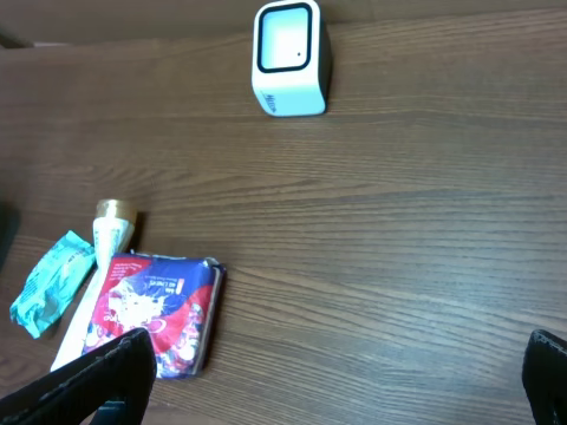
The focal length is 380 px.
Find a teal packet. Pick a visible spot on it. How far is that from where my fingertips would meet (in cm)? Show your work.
Where the fingertips would meet: at (335, 351), depth ≈ 9.5 cm
Teal packet: at (60, 270), depth ≈ 49.7 cm
Ahead = object depth - fingertip depth = 49.7 - 9.5 = 40.2 cm
Right of the fingertips ≈ -36.1 cm
Down from the fingertips ≈ 4.4 cm
Total distance = √(ahead² + right² + down²) = √(40.2² + (-36.1)² + 4.4²) = 54.2 cm
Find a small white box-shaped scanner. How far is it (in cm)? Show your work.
Location: (291, 69)
Edge pixels: (253, 58), (331, 58)
Span in pixels = 331 - 253 = 78 px
True span ≈ 10.0 cm
Depth = focal length × true span / span in pixels = 380 × 10.0 / 78 = 48.7 cm
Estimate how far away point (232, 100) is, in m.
0.56
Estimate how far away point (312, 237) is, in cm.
44.7
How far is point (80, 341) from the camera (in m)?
0.44
